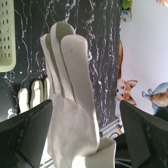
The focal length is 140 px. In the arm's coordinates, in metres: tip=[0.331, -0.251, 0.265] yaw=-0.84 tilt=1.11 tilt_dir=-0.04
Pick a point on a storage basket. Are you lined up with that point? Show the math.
Storage basket: at (5, 42)
Spot straight below the gripper: (85, 102)
Error right in the image ≈ 0.006 m (as if seen from straight overhead; perspective puts the point's pixel left of the landing spot)
Error up in the image ≈ 0.080 m
Image right, in the arm's axes = (cos(yaw), sin(yaw)) = (cos(-0.84), sin(-0.84)) = (0.667, -0.745)
Image up, in the arm's axes = (-sin(yaw), cos(yaw)) = (0.745, 0.667)
Move = error right · image right + error up · image up = 0.006 · (0.667, -0.745) + 0.080 · (0.745, 0.667) = (0.064, 0.049) m
Goal = tip + move = (0.331, -0.251) + (0.064, 0.049) = (0.395, -0.202) m
Length of the move = √(0.064² + 0.049²) = 0.081 m
Lined up (within 0.02 m)? 0.081 ≥ 0.02, so no
